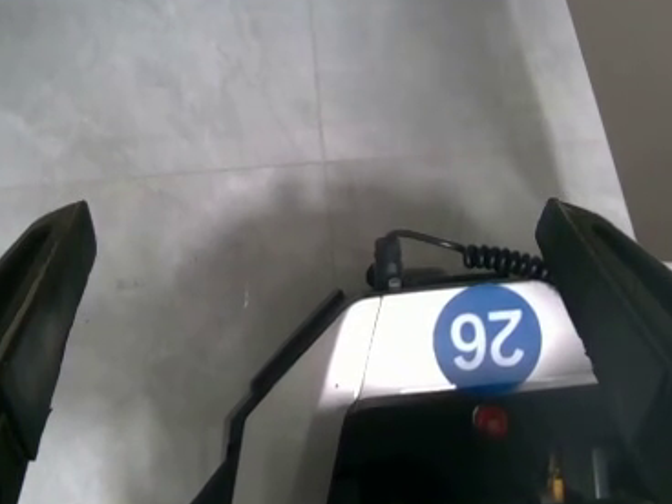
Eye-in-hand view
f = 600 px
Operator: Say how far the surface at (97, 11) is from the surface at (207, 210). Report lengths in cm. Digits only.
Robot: 29.1
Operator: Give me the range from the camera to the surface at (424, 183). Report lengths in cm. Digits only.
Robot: 81.7
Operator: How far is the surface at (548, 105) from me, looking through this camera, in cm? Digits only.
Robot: 85.7
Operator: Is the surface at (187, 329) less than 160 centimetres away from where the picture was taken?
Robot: Yes.
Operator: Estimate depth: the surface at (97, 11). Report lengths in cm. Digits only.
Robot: 72.9
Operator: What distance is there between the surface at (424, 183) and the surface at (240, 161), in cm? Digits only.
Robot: 24.9
